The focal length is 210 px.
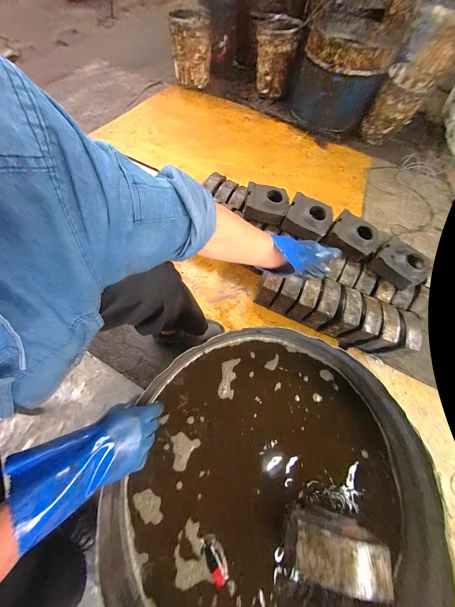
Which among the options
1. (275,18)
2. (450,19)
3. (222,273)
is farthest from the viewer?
(275,18)

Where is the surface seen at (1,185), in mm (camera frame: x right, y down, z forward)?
(-151, -79, 139)

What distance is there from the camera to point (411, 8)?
1.387m

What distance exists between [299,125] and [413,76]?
0.776 meters

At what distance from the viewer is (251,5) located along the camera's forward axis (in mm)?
1680

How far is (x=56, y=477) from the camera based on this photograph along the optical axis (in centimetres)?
27.6

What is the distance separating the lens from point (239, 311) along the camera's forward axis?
0.956 metres

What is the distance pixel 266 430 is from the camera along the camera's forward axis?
47.1cm

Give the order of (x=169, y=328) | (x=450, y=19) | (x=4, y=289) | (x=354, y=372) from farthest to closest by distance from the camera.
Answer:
(x=450, y=19) > (x=169, y=328) > (x=354, y=372) > (x=4, y=289)

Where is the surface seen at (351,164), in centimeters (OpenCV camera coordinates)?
(88.8, -99.3, 149.1)

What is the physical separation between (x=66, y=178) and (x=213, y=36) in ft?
8.953

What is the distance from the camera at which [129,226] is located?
24.2cm

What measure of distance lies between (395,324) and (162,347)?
0.913m

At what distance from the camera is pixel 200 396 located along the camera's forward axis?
0.502m

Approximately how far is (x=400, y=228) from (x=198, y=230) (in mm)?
1527

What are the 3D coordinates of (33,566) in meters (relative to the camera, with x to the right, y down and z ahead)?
(-0.335, 0.454, 0.359)

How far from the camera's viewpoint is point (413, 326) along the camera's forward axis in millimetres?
805

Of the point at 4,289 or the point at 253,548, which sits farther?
the point at 253,548

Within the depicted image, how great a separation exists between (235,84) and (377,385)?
277.6 centimetres

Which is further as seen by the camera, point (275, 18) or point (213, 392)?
point (275, 18)

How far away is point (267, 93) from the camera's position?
1860 millimetres

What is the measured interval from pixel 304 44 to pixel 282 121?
1.339 ft

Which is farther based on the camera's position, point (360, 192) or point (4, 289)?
point (360, 192)
